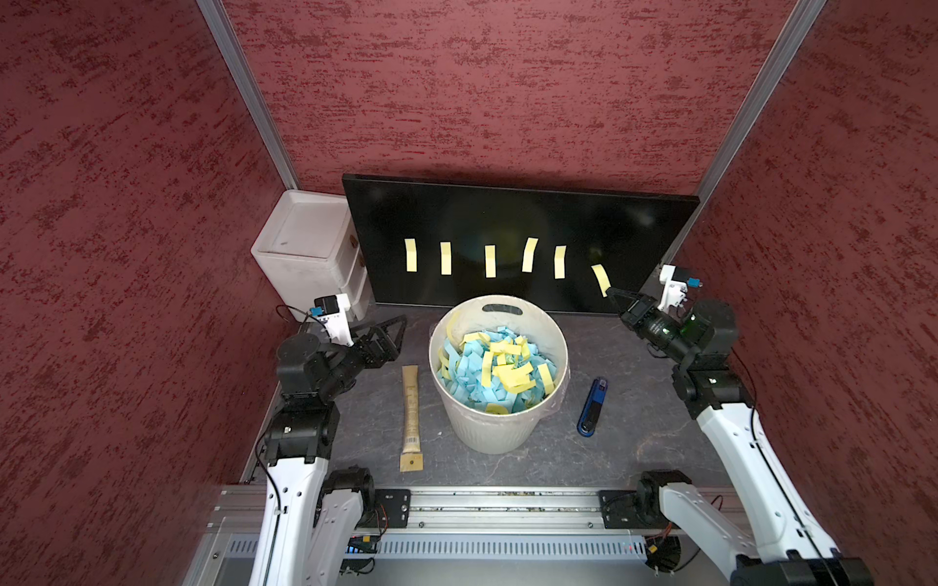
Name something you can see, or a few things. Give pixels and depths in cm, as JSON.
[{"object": "beige plastic waste bin", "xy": [485, 432], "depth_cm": 68.7}]
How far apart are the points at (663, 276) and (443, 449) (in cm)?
61.3
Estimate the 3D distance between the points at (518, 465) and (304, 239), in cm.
77.6
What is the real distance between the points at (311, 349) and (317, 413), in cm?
9.1
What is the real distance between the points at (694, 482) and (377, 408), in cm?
70.3
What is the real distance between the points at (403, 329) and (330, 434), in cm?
20.9
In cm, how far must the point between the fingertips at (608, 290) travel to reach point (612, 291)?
1.0
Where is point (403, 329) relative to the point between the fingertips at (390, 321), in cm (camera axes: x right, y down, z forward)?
3.5, 1.1, -4.5
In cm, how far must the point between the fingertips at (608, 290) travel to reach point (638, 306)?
7.7
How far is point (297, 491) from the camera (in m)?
0.444
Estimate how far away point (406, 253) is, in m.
0.716
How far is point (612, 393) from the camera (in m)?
0.924
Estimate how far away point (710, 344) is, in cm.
52.0
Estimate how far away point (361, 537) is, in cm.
72.6
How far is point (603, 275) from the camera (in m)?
0.727
